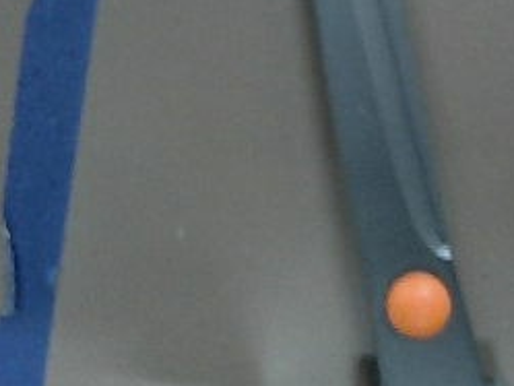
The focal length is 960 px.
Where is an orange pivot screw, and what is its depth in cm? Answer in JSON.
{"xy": [418, 306], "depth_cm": 14.5}
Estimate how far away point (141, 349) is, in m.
0.15
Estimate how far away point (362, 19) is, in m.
0.14
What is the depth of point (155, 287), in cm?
15.1
